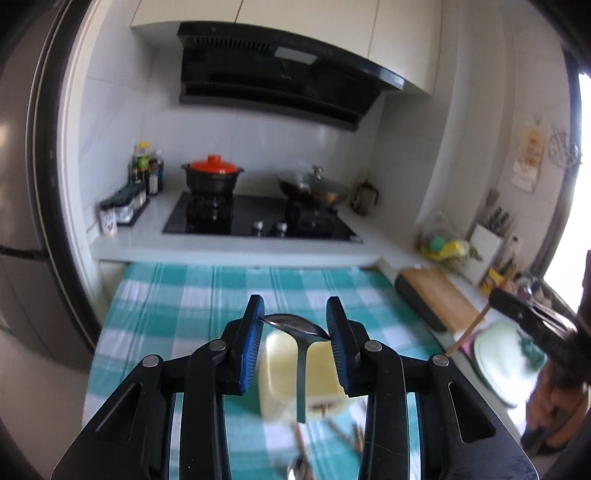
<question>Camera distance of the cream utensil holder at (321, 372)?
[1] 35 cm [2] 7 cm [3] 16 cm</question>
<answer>1</answer>
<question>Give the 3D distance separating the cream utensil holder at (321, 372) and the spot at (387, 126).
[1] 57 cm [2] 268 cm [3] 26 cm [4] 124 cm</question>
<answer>4</answer>
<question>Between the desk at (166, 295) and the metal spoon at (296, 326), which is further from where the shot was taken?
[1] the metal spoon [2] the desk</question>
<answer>2</answer>
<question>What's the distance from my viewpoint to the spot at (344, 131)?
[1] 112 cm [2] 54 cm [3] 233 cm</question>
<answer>1</answer>
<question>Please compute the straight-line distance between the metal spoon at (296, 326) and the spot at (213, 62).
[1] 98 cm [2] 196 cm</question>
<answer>1</answer>
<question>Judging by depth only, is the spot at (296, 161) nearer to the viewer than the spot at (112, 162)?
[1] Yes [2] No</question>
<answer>2</answer>
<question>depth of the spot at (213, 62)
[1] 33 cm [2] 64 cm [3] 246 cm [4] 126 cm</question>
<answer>2</answer>
